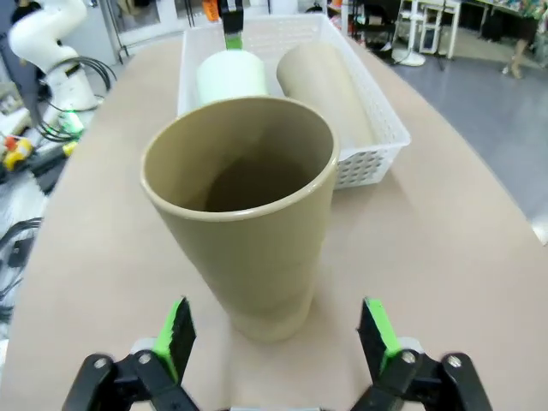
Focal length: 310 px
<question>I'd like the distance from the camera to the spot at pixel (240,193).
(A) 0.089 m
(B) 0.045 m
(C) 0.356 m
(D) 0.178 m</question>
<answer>D</answer>
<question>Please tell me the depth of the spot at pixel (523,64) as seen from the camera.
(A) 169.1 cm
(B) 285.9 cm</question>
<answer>B</answer>
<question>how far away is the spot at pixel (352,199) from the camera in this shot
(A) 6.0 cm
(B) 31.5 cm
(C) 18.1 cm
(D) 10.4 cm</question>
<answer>B</answer>
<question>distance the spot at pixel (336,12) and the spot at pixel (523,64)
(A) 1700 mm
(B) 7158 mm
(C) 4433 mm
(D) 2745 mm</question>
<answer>D</answer>
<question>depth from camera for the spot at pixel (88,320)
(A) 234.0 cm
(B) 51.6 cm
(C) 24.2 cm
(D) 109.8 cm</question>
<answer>C</answer>
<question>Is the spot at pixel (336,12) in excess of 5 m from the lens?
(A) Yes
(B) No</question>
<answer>B</answer>
